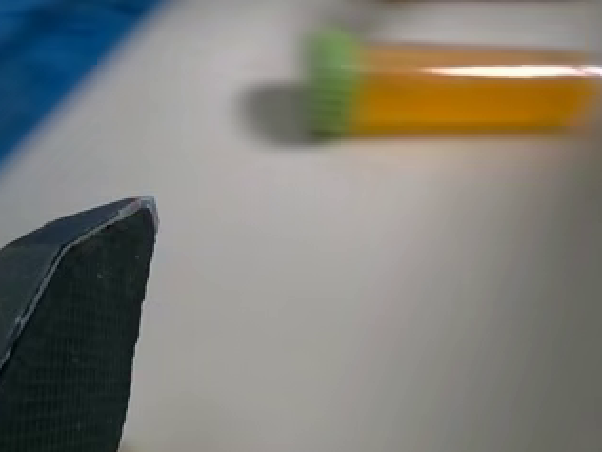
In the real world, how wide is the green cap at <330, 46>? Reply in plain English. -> Approximately 1.6 cm.
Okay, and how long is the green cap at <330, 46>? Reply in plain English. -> Maybe 3.4 cm.
